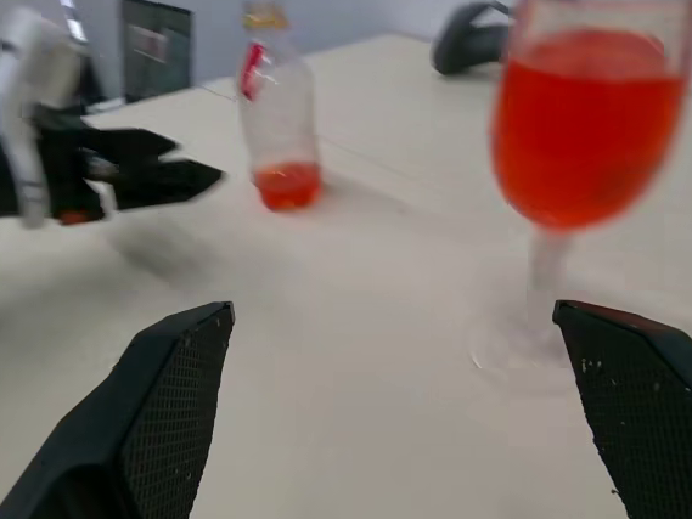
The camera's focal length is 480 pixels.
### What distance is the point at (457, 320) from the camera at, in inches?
11.2 inches.

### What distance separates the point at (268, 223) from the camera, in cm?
38.6 centimeters.

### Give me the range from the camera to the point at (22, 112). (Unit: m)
0.253 meters.

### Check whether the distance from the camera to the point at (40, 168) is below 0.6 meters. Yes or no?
Yes.

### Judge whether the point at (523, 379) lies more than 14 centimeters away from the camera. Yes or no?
Yes.

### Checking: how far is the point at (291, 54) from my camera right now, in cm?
34.0 centimeters.

